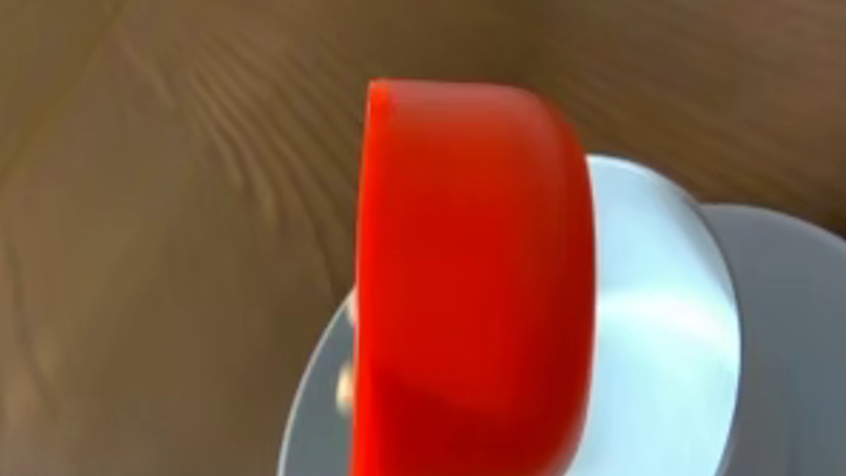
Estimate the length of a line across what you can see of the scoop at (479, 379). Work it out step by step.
Actual size: about 2.8 cm
Edges: (355, 375), (588, 384)
Size in the image = sqrt((588 - 355)^2 + (384 - 375)^2) = 233 px
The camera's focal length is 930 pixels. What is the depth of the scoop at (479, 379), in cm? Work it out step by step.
Distance = focal length * actual size / size in the image = 930 * 2.8 / 233 = 11.2 cm
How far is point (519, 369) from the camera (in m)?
0.105
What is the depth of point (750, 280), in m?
0.210
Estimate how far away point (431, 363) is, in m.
0.104
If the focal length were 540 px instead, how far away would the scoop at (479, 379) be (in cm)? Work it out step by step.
Distance = focal length * actual size / size in the image = 540 * 2.8 / 233 = 6.5 cm
